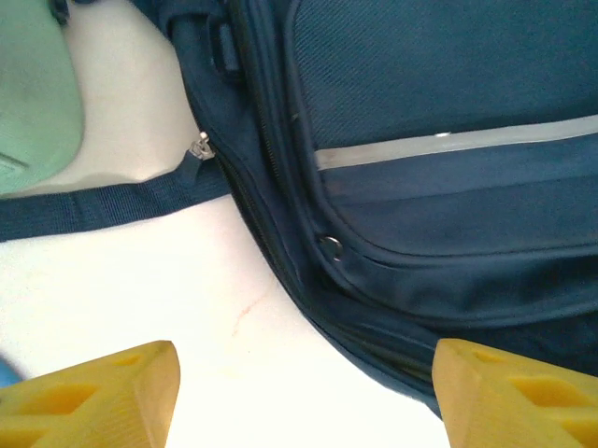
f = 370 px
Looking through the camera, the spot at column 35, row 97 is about 7 in away.
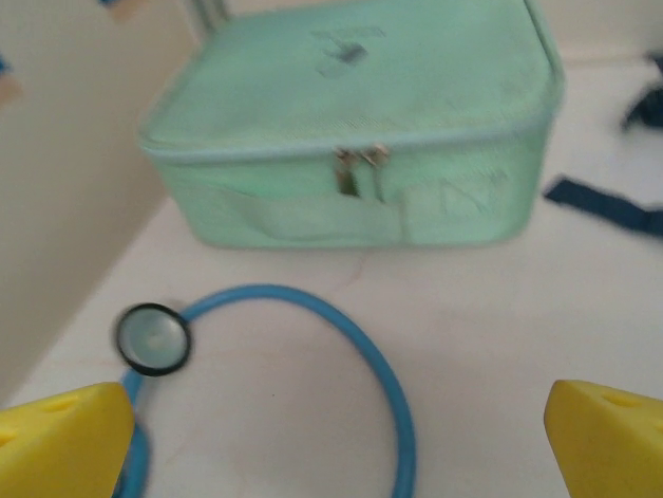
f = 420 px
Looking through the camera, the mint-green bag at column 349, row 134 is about 9 in away.
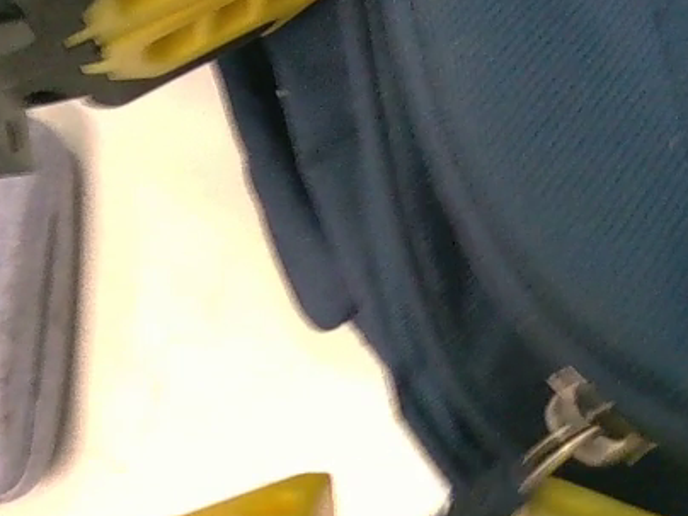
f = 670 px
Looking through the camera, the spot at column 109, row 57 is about 4 in away.
